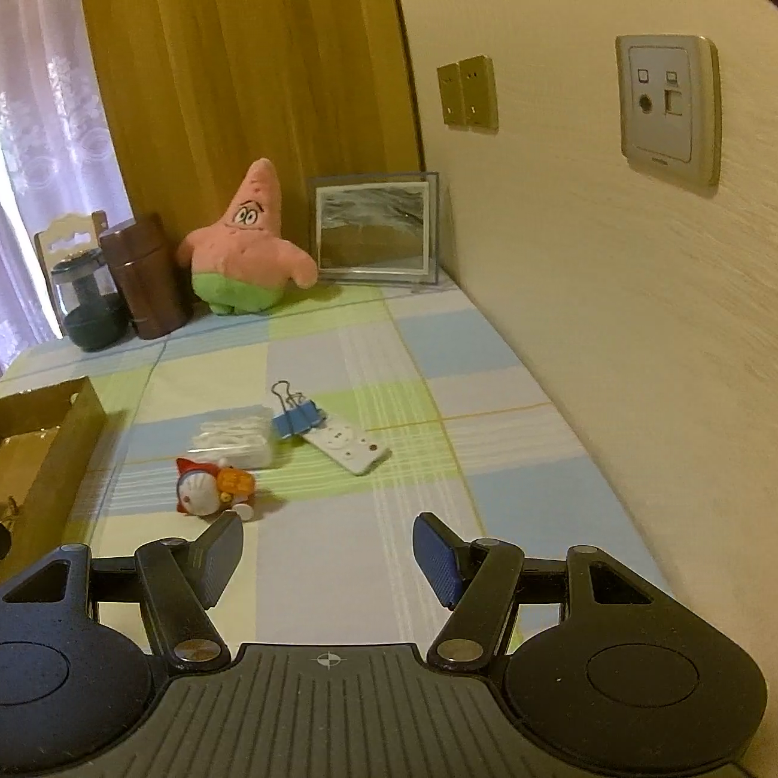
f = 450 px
Which way should the cardboard box at pixel column 24, row 447 slide to reach the nearer side edge of the photo, right or left?
left
Which way should the camera turn, left or right, for the cardboard box at pixel column 24, row 447 to still be visible after whatever is at the centre of the current view has left the frame?
left
